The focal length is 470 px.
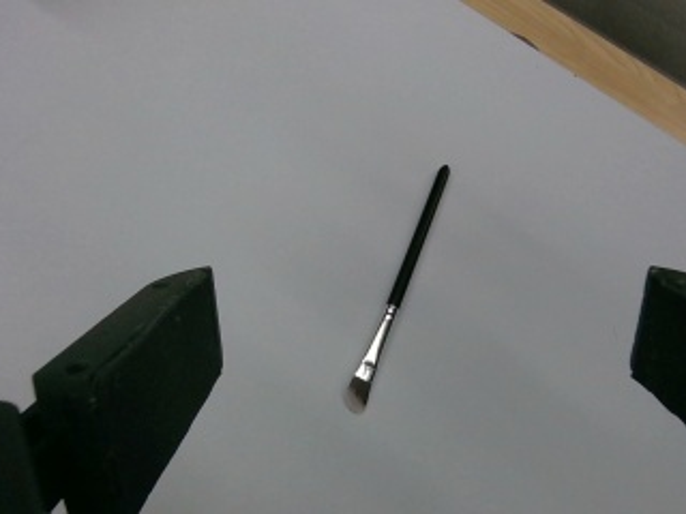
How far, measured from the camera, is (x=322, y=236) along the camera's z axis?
10.14 inches

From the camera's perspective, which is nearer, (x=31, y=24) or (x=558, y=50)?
(x=31, y=24)

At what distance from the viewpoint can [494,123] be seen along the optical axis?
31.0 centimetres

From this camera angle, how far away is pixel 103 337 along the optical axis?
0.239 ft

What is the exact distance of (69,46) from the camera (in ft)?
0.967

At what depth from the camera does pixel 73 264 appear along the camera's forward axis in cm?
23.6

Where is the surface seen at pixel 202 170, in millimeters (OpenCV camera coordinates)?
(-77, -48, 267)

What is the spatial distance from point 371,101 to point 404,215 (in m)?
0.087

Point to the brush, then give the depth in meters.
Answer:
(399, 285), 0.246 meters

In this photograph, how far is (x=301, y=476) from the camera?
20.5 cm

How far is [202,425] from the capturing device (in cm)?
21.0

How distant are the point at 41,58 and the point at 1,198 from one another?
96mm

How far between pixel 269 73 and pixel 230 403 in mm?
205

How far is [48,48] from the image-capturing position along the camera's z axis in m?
0.291

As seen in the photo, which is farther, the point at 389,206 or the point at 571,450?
the point at 389,206

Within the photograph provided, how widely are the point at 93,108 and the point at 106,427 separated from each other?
0.861ft

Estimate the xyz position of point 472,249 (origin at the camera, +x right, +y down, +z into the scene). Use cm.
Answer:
(7.5, -0.4, 26.5)

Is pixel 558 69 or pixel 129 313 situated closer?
pixel 129 313
